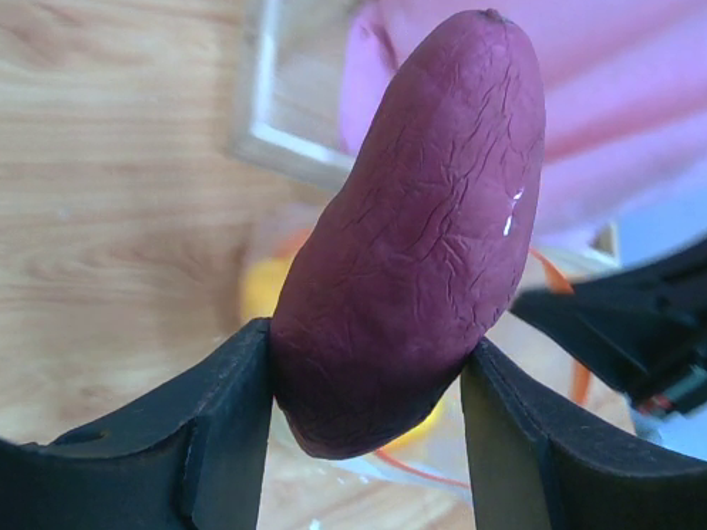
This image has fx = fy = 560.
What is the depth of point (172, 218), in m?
0.447
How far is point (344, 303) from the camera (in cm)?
12.1
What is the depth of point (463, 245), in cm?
11.7
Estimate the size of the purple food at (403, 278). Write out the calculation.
Real size ≈ 11.0 cm
Endpoints: (308, 454), (531, 44)
Size in the image = sqrt((531 - 308)^2 + (454 - 44)^2) = 467 px
